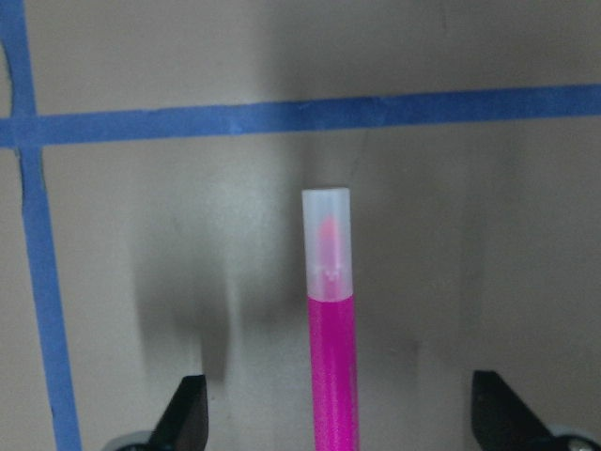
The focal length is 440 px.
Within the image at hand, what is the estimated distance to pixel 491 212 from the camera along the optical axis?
0.486ft

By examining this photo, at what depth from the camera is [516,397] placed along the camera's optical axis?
0.410ft

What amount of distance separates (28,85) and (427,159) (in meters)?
0.14

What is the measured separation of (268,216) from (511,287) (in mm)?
88

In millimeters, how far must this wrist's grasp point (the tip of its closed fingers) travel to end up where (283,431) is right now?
27

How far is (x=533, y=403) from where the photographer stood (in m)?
0.16

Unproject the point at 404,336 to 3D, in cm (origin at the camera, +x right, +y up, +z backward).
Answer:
(3.6, -3.9, -15.5)

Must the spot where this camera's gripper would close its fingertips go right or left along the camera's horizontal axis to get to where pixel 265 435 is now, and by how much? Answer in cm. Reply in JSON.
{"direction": "left", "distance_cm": 2.6}

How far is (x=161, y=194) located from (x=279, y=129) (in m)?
0.05

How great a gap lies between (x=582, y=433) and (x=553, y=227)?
77 millimetres

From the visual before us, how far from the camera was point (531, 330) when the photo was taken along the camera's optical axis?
15.4 centimetres

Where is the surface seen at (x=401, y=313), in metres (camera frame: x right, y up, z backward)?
(0.035, -0.030, -0.154)

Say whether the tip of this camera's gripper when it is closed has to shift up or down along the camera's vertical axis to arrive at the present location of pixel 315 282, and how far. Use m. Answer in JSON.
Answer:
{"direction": "up", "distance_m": 0.039}

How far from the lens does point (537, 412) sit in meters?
0.16

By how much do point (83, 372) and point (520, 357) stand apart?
15.9 centimetres

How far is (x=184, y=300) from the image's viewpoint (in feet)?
0.51

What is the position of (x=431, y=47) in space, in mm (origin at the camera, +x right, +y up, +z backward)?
(42, 58, -141)

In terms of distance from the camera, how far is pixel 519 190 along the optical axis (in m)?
0.15

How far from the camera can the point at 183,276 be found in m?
0.15

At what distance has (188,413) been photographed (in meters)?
0.12

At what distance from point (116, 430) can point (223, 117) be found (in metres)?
0.12

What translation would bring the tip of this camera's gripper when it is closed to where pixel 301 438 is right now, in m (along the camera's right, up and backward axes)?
(-0.013, -0.021, -0.002)
